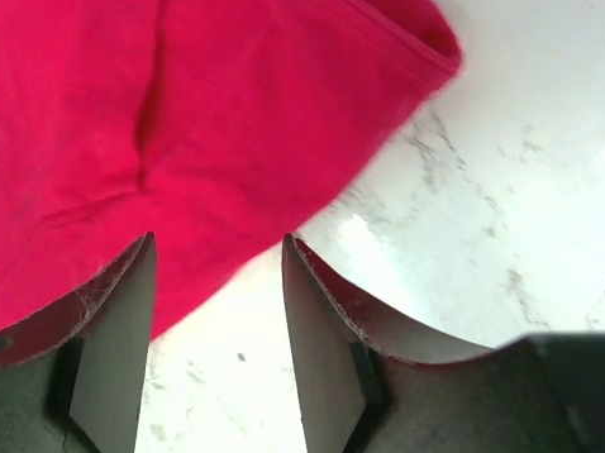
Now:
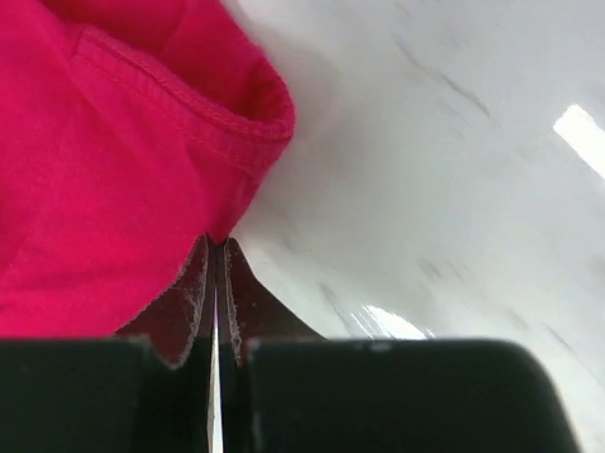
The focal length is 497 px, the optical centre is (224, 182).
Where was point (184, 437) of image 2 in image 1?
on the gripper
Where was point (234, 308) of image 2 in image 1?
on the gripper
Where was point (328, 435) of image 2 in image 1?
on the gripper
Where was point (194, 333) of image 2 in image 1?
on the gripper
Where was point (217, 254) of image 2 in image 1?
on the gripper
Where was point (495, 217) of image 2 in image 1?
out of view
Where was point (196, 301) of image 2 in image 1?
on the gripper
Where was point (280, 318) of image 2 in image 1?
on the gripper
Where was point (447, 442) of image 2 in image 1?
on the gripper
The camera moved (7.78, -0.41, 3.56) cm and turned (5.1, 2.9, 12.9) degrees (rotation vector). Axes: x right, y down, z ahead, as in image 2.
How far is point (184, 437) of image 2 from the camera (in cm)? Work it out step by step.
Match in image 1: it moves with the camera, so can't triangulate
Depth ≈ 5.5 cm
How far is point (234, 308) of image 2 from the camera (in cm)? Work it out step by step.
Match in image 1: it moves with the camera, so can't triangulate
Depth ≈ 9.2 cm
